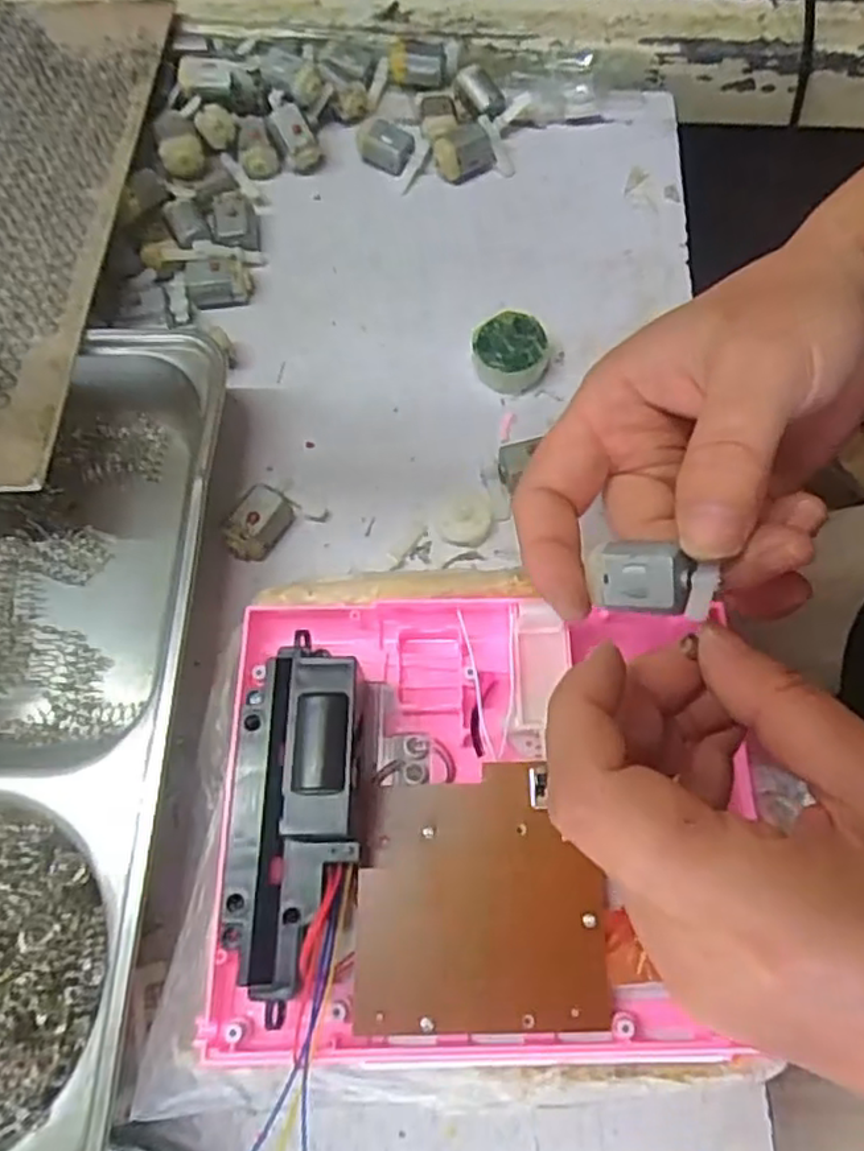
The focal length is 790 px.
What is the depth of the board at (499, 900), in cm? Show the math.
Endpoints: (490, 763), (488, 1035)
Physical span ≈ 8.1 cm
Span in the image = √((490 - 488)² + (1035 - 763)²) = 272 px
Distance from the camera = focal length · physical span / span in the image = 790 · 8.1 / 272 = 23.5 cm
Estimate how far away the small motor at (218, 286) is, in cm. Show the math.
Endpoints: (184, 283), (253, 283)
Physical span ≈ 3.2 cm
Span in the image = 253 - 184 = 69 px
Distance from the camera = focal length · physical span / span in the image = 790 · 3.2 / 69 = 36.6 cm
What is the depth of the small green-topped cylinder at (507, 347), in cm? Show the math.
Endpoints: (511, 309), (511, 395)
Physical span ≈ 3.8 cm
Span in the image = 395 - 309 = 86 px
Distance from the camera = focal length · physical span / span in the image = 790 · 3.8 / 86 = 34.9 cm
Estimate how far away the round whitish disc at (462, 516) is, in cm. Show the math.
Endpoints: (430, 520), (494, 519)
Physical span ≈ 2.6 cm
Span in the image = √((494 - 430)² + (520 - 519)²) = 64 px
Distance from the camera = focal length · physical span / span in the image = 790 · 2.6 / 64 = 32.1 cm
